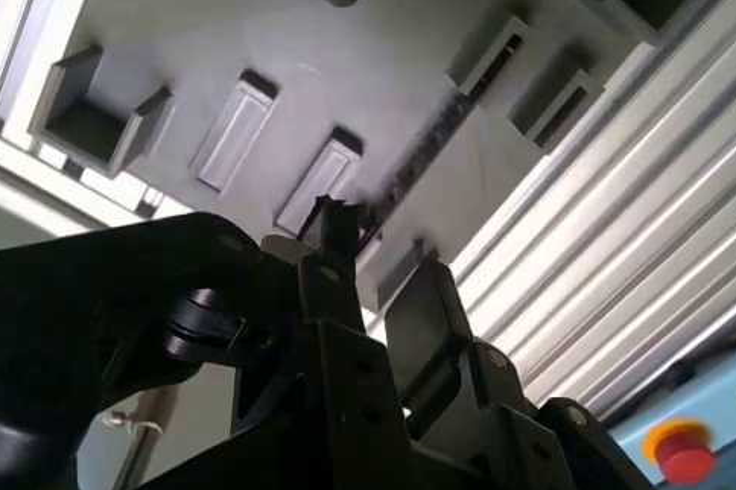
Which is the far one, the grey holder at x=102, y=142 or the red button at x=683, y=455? The red button
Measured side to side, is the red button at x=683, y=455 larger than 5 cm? No
